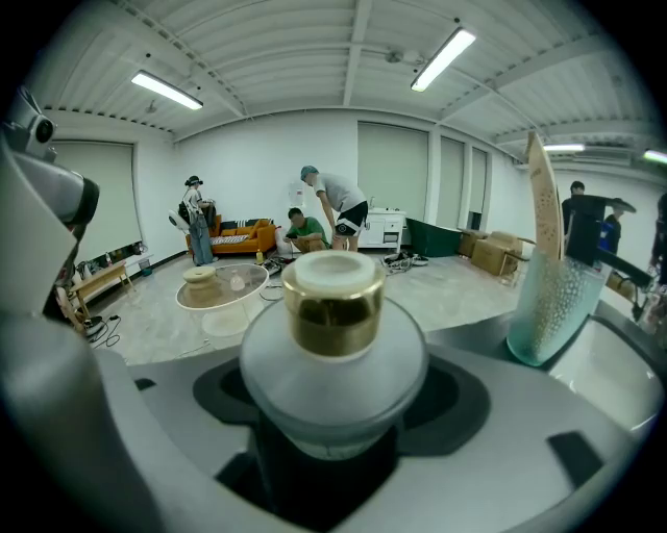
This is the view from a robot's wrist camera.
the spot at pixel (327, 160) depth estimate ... 8 feet
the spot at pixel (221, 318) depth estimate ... 3 feet
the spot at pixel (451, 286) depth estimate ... 5 feet
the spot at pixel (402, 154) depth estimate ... 8 feet
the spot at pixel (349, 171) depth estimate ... 8 feet
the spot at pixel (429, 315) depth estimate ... 4 feet
